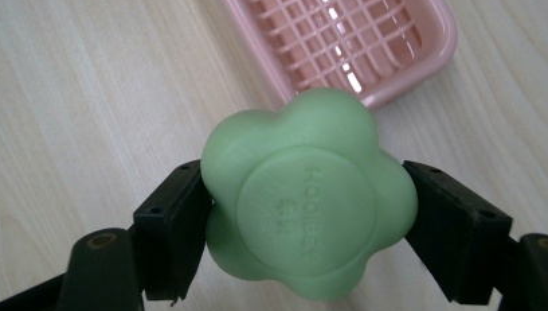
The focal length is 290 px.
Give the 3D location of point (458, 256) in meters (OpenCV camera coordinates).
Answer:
(0.044, 0.024, 0.069)

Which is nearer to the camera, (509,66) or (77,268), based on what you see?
(77,268)

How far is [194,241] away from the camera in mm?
78

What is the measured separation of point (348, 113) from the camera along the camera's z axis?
71 mm

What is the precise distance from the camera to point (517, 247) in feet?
0.21

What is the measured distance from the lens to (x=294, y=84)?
0.14 metres

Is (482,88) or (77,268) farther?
(482,88)

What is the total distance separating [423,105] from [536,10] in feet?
0.25

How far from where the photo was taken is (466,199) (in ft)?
0.23

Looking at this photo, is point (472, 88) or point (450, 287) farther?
point (472, 88)

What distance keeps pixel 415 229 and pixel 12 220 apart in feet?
0.66

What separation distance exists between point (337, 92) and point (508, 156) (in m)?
0.14

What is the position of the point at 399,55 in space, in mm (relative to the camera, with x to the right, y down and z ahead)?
(58, -46, 135)

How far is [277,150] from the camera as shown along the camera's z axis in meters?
0.07

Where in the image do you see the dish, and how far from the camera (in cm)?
[367,41], 13.8 cm

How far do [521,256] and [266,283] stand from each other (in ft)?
0.40

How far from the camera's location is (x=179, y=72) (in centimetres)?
16.0

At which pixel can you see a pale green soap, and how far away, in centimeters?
(308, 202), 7.0 centimeters

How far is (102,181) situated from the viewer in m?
0.16
